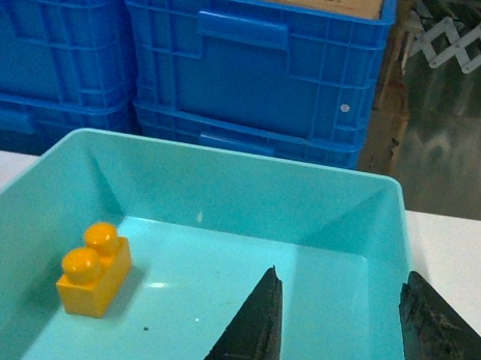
left/right distance from the fingertips to the yellow brick at x=92, y=268
Use a full sentence.
=> The left-right offset of the yellow brick at x=92, y=268 with respect to the end effector is 171 mm to the left.
How far in front of the end effector tip, along its axis, is the yellow brick at x=92, y=268? Use a full sentence.
=> The gripper's remaining advance to be level with the yellow brick at x=92, y=268 is 166 mm.
